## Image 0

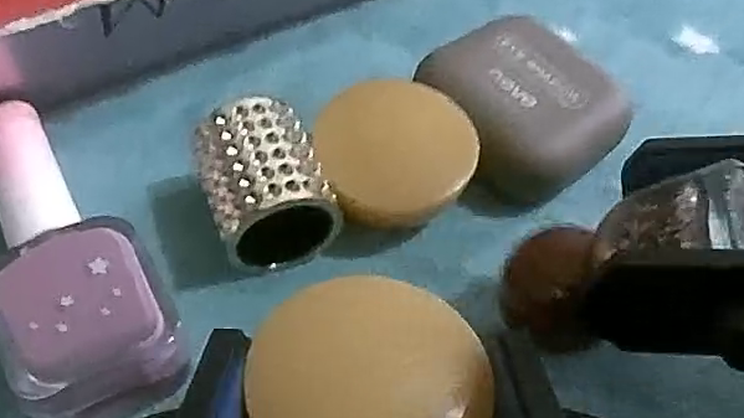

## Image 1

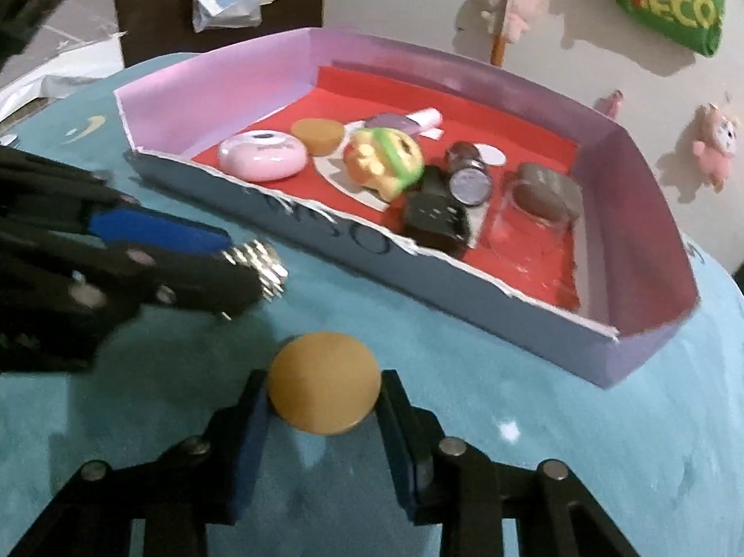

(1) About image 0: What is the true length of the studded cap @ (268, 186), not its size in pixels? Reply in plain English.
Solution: Best guess, 3.7 cm.
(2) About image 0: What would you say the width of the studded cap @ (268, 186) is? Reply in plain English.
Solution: Looks like 2.4 cm.
